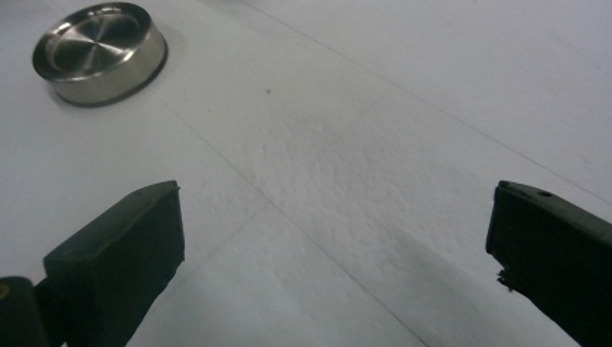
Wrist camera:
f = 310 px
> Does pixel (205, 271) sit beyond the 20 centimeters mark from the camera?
Nope
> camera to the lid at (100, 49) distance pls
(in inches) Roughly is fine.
7 inches
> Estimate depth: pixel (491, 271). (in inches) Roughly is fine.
5 inches
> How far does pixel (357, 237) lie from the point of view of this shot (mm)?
133 millimeters
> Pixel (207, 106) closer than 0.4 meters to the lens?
Yep
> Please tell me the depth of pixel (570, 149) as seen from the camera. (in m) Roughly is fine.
0.15 meters
